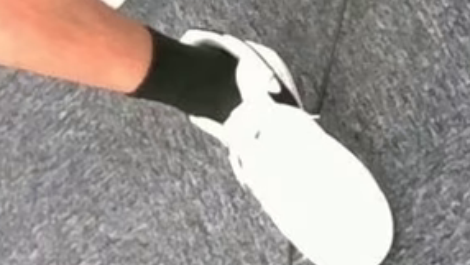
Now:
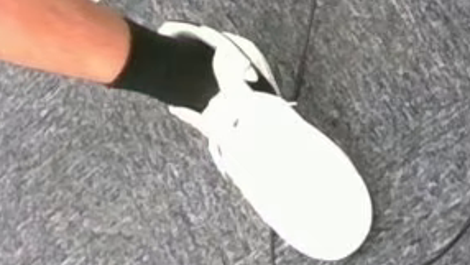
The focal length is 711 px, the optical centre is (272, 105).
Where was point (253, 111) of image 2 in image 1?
[275, 122]
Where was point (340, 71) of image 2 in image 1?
[364, 84]
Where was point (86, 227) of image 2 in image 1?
[102, 232]
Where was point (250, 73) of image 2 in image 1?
[273, 84]
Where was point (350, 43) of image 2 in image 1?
[376, 56]
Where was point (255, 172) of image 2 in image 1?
[275, 185]
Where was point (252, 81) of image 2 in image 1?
[275, 92]
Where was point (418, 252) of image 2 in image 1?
out of view
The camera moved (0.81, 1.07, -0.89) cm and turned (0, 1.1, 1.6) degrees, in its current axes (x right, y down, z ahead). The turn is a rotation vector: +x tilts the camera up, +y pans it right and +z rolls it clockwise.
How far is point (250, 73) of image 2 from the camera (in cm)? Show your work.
Match in image 1: (273, 84)
Lens distortion: small
With the camera's turn undone = (273, 84) rotated by (0, -1.1, -1.6) degrees = (259, 84)
Disparity in y = 84 - 73 = 11 px
Pixels from centre = 84 - 105 = -21 px
Depth = (focal length · move down - pixels from centre · move ahead) / disparity = (711 · 1.07 - (-21) · (-0.89)) / 11 = (760.77 - 18.69) / 11 = 742.08 / 11 = 67.5 cm
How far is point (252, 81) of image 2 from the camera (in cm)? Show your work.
Match in image 1: (275, 92)
Lens distortion: small
With the camera's turn undone = (275, 92) rotated by (0, -1.1, -1.6) degrees = (261, 92)
Disparity in y = 92 - 81 = 11 px
Pixels from centre = 92 - 105 = -13 px
Depth = (focal length · move down - pixels from centre · move ahead) / disparity = (711 · 1.07 - (-13) · (-0.89)) / 11 = (760.77 - 11.57) / 11 = 749.2 / 11 = 68.1 cm
